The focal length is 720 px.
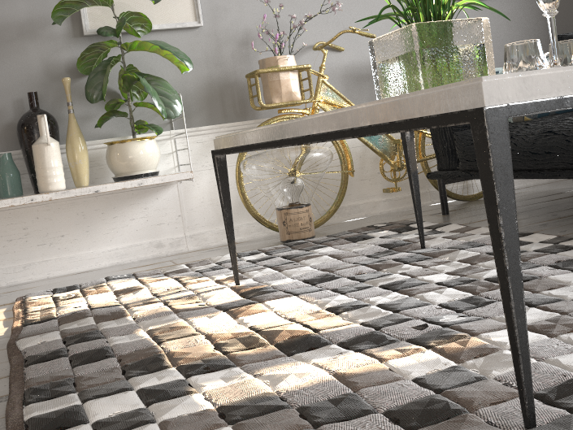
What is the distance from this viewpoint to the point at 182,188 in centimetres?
356

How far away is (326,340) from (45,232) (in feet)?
7.01

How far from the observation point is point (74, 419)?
1.31m

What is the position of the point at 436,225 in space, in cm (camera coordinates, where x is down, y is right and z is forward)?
(4, 63, 303)

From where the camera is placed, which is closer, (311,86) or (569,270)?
(569,270)

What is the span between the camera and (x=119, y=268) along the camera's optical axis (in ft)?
10.8

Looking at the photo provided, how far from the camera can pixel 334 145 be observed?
3.62 m

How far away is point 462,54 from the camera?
163 cm

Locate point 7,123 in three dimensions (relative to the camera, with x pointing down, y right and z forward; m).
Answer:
(-0.41, -1.27, 3.27)

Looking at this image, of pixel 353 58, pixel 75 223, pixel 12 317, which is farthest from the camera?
pixel 353 58

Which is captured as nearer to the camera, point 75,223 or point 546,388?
point 546,388

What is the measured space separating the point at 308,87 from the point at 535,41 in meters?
2.42

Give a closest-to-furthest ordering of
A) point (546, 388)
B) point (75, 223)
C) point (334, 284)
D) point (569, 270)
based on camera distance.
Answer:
point (546, 388), point (569, 270), point (334, 284), point (75, 223)

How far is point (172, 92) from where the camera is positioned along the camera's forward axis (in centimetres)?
321

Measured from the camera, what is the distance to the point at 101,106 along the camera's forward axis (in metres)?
3.41

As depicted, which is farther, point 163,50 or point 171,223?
point 171,223

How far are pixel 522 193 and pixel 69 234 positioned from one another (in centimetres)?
237

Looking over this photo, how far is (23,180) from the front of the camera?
130 inches

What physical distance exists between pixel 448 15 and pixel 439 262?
2.82 feet

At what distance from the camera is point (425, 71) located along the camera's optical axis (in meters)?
1.60

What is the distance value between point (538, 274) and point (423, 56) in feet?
2.29

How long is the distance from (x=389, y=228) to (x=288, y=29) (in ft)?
4.11

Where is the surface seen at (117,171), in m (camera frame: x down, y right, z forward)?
(-0.19, -0.76, 3.22)
